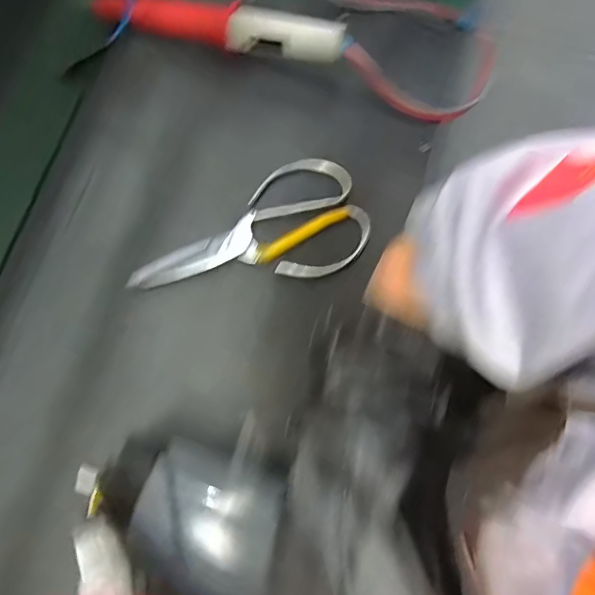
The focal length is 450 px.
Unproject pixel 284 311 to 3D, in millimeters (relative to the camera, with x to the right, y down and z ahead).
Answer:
(-11, 12, 387)

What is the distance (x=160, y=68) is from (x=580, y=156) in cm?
37.4

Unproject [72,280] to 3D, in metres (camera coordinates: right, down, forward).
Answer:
(-0.239, -0.018, 0.473)

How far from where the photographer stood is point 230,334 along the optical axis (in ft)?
1.233

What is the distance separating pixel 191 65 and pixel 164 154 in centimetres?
9.1

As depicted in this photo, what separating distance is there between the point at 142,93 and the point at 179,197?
0.351 feet

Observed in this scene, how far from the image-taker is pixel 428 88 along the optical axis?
20.06 inches

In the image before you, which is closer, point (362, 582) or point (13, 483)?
point (362, 582)

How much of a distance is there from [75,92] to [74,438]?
0.336 m

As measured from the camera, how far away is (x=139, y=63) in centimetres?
43.3

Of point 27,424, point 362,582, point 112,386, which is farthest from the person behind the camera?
point 27,424

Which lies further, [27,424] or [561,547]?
[27,424]

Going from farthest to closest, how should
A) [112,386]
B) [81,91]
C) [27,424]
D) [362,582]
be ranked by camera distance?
[81,91], [27,424], [112,386], [362,582]

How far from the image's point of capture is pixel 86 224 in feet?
1.562

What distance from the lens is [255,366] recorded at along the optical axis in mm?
372

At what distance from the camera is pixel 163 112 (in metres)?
0.448

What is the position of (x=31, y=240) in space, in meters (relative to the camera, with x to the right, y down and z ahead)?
(-0.274, -0.059, 0.459)

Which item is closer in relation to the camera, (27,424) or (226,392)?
(226,392)

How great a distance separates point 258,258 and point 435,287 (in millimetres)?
197

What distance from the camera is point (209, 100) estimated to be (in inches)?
17.64

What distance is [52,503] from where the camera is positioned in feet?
1.208

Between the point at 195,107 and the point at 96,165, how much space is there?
120 millimetres

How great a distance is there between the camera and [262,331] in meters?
0.381
